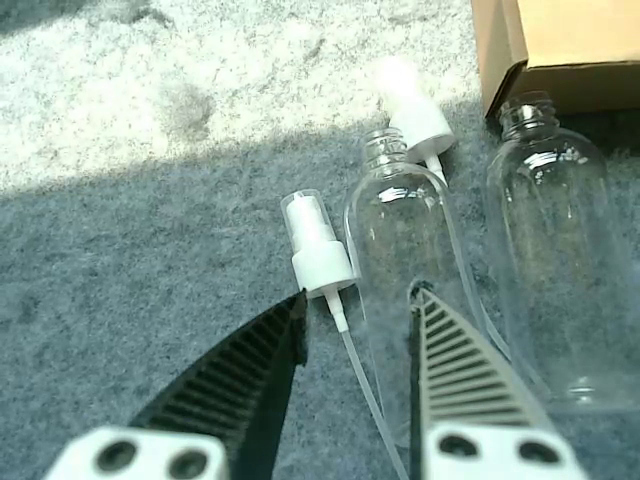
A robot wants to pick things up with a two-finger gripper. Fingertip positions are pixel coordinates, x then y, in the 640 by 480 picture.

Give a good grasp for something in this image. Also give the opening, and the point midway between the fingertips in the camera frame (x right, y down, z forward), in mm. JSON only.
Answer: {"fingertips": [[272, 278], [381, 241]], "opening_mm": 48, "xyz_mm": [3, 8, 187]}

